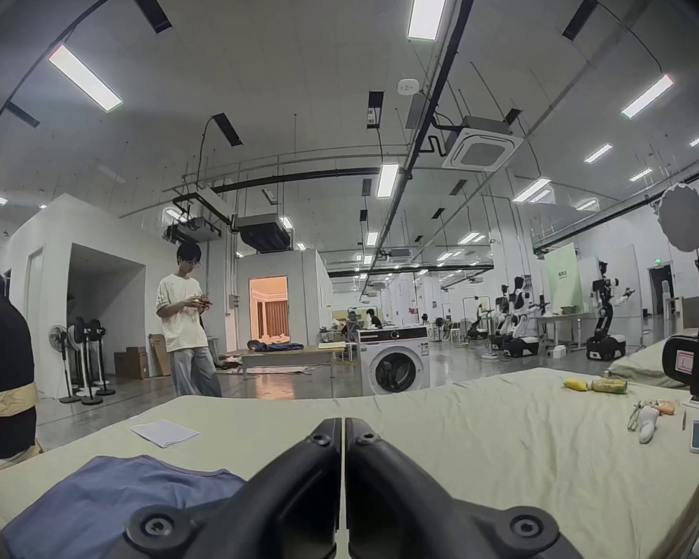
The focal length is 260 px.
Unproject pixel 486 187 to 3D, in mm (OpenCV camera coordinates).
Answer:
(4205, -2931, 7124)

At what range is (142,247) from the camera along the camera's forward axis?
14.181ft

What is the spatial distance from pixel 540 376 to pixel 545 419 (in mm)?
587

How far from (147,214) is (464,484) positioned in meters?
9.951

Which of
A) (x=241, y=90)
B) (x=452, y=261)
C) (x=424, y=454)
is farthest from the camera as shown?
(x=452, y=261)

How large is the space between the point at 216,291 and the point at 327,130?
4891 mm

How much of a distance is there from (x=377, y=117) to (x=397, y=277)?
515.6 cm

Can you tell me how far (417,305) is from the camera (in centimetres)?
849.7

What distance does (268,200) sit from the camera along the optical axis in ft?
27.557

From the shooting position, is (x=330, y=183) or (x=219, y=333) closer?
(x=219, y=333)

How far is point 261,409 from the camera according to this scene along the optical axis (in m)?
0.943

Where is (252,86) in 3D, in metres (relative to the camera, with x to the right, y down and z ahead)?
(-1.778, -3.749, 3.913)

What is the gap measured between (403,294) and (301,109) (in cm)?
622.3

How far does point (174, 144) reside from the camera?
4892 mm

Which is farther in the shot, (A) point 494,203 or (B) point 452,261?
(B) point 452,261

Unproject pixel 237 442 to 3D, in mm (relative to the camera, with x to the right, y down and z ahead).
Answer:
(-327, 468, 615)

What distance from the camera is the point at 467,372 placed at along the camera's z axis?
3.855m

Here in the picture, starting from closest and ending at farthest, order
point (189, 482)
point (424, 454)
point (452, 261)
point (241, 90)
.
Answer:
1. point (189, 482)
2. point (424, 454)
3. point (241, 90)
4. point (452, 261)

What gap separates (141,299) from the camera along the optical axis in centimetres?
426.7

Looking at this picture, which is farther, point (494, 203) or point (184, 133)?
point (494, 203)

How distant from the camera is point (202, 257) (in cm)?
643.7

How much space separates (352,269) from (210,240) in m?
4.790

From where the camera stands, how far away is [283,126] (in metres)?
5.224
